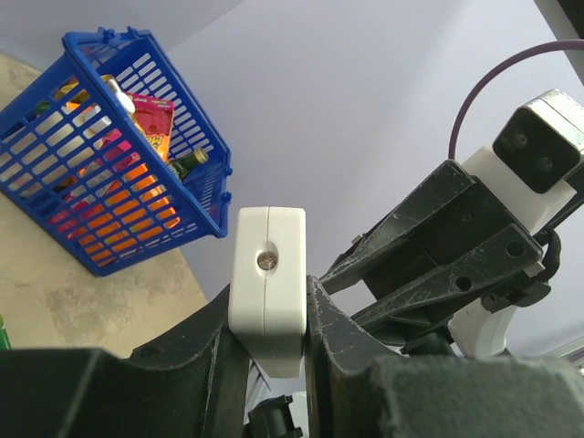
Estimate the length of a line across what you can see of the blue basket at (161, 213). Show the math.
Actual size ≈ 24.9 cm
Edges: (48, 69), (168, 249)
Apparent size = √((168 − 48)² + (249 − 69)²) = 216 px
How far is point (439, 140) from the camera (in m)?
0.77
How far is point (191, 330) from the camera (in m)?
0.09
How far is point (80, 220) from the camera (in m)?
0.47
